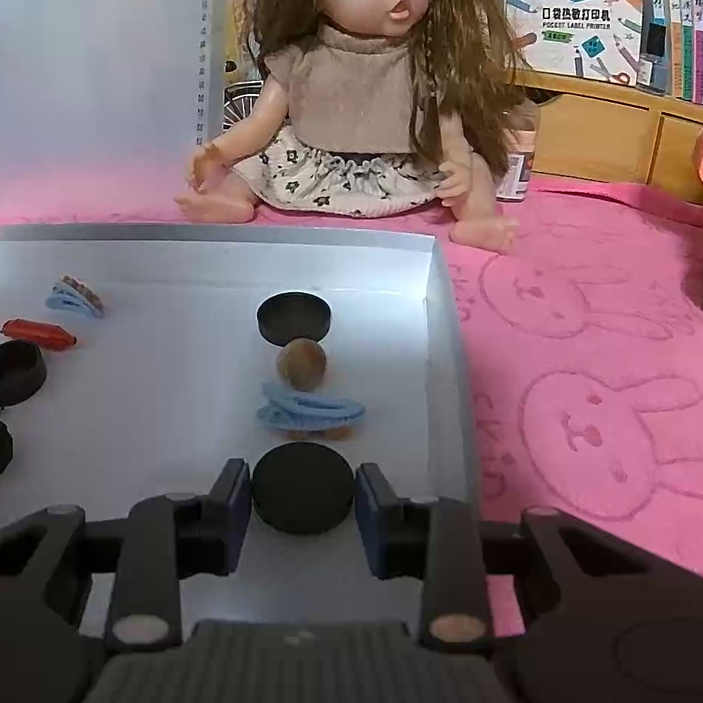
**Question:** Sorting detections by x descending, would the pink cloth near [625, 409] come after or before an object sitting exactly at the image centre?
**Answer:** before

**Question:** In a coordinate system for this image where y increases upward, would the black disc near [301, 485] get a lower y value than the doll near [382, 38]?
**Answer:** yes

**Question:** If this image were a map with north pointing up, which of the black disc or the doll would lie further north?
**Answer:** the doll

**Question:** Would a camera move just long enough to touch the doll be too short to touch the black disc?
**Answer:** no

